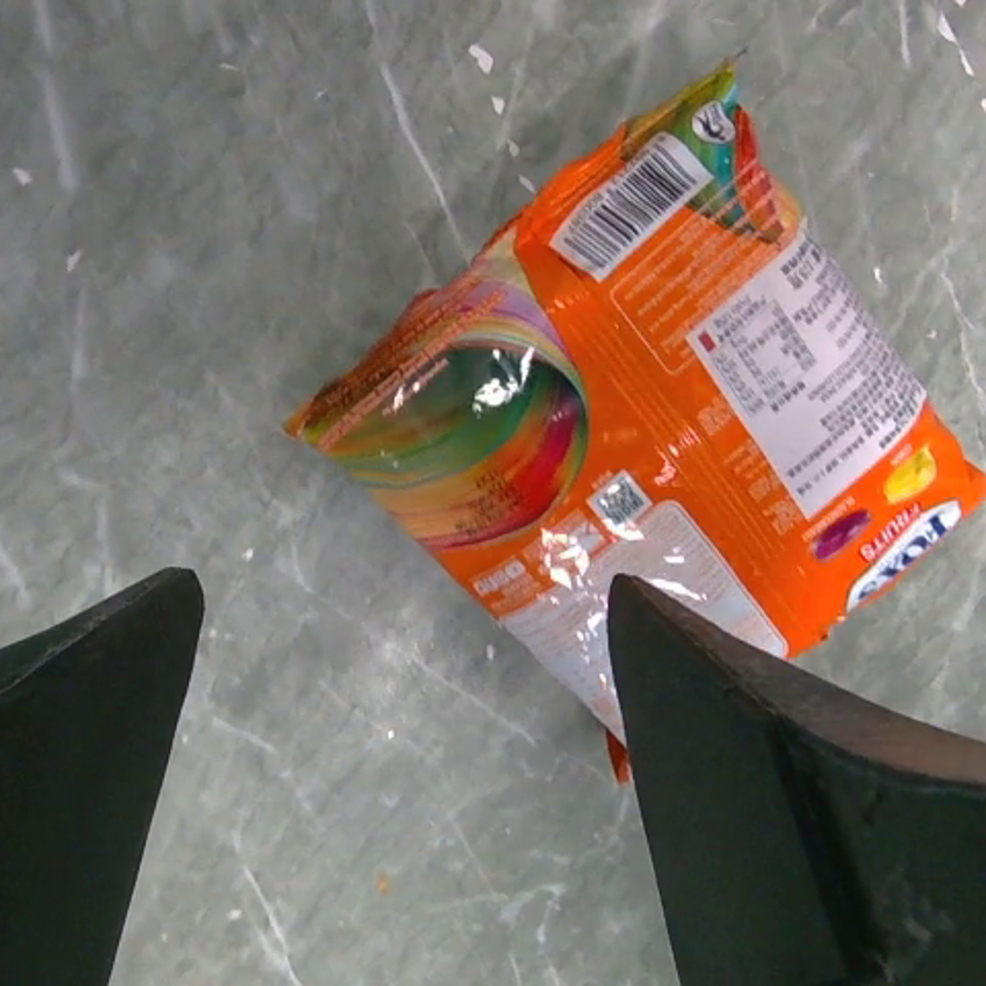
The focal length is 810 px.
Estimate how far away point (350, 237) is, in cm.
19.8
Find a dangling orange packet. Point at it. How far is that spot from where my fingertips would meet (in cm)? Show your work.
Where the fingertips would meet: at (440, 600), depth ≈ 14.9 cm
Dangling orange packet: at (656, 391), depth ≈ 18.7 cm
Ahead = object depth - fingertip depth = 18.7 - 14.9 = 3.8 cm
Right of the fingertips ≈ 5.0 cm
Down from the fingertips ≈ -4.4 cm
Distance = √(ahead² + right² + down²) = √(3.8² + 5.0² + (-4.4)²) = 7.7 cm
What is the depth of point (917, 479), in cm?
20.7
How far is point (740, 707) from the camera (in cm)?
8.6
